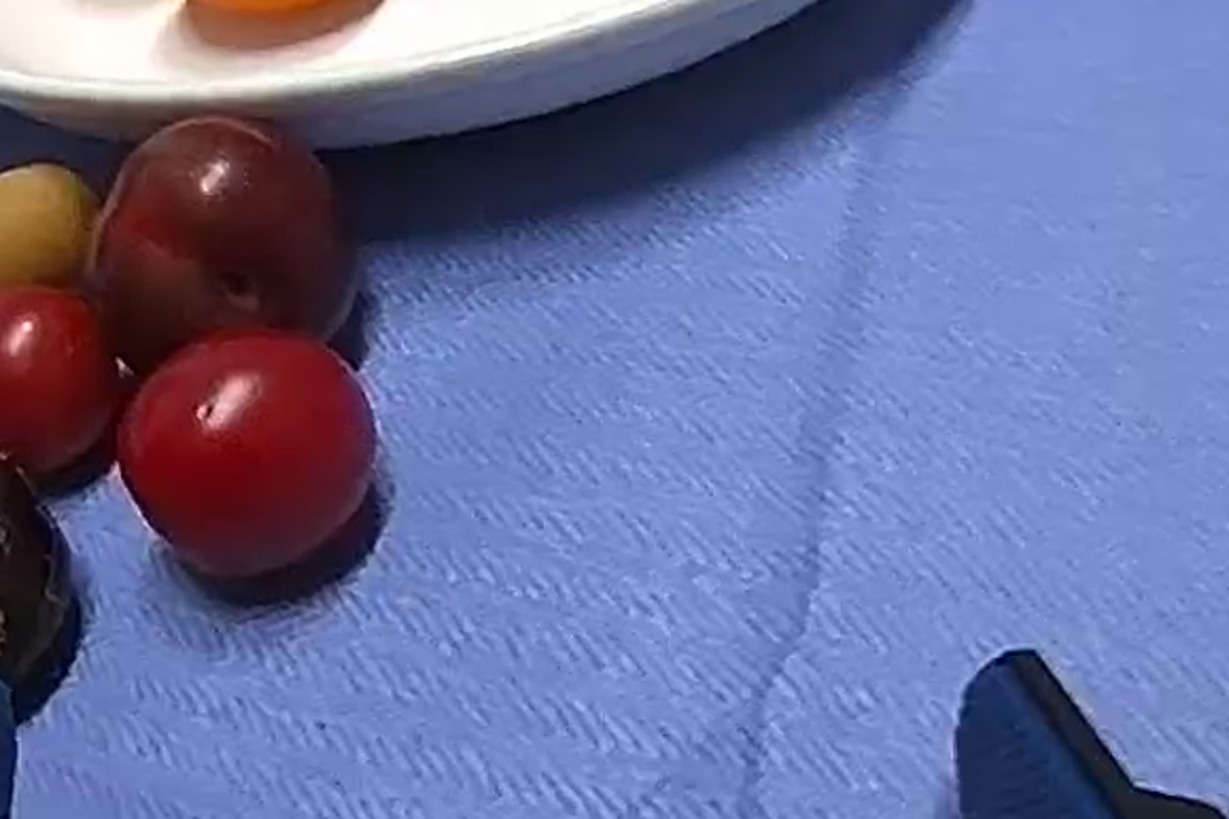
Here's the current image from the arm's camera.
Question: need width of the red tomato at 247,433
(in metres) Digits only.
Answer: 0.031

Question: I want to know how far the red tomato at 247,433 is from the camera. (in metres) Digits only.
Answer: 0.158

